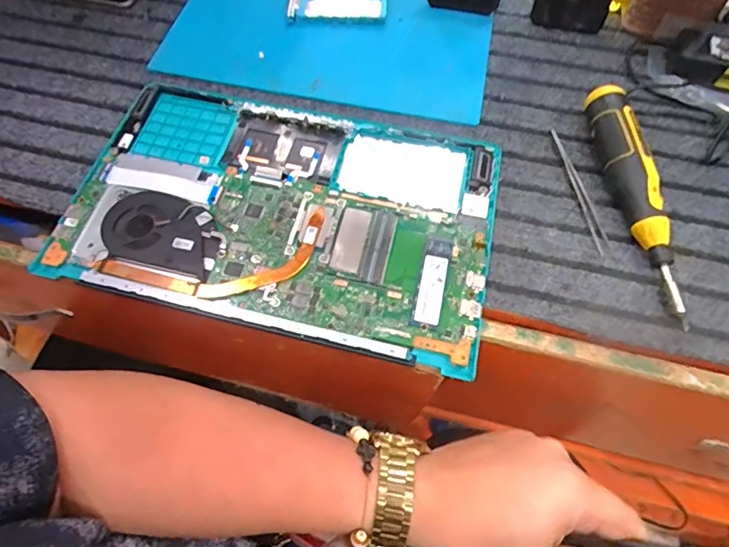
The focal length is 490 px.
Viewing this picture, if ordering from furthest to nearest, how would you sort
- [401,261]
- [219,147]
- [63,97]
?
1. [63,97]
2. [219,147]
3. [401,261]

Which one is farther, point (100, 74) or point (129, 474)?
point (100, 74)

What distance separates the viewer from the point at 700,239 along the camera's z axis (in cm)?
44.1

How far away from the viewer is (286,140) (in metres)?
0.470

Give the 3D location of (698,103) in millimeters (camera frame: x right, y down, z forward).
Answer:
(329, -169, 516)

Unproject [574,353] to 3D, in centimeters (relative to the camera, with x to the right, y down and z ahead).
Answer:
(15.7, 6.0, 38.6)

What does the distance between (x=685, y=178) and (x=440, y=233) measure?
238 millimetres

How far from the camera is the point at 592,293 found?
0.409 m

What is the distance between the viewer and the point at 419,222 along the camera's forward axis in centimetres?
42.5

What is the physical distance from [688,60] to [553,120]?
5.91 inches

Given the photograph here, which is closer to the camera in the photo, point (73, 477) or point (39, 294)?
point (73, 477)

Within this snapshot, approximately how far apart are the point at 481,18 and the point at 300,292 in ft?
1.306

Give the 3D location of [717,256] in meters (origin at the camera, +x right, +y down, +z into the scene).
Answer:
(0.292, -0.014, 0.434)

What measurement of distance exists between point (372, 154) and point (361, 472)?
48.2 centimetres

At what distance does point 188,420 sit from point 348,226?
0.662 feet

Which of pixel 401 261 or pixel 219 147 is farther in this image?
pixel 219 147

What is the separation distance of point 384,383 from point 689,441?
0.978 ft

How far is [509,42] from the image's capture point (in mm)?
557

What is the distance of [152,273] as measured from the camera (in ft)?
1.290

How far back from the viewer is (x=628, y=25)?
0.574 meters

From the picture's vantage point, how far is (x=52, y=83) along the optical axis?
1.776 feet

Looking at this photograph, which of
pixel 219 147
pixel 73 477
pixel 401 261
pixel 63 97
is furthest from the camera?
pixel 63 97

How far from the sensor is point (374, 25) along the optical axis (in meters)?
0.563
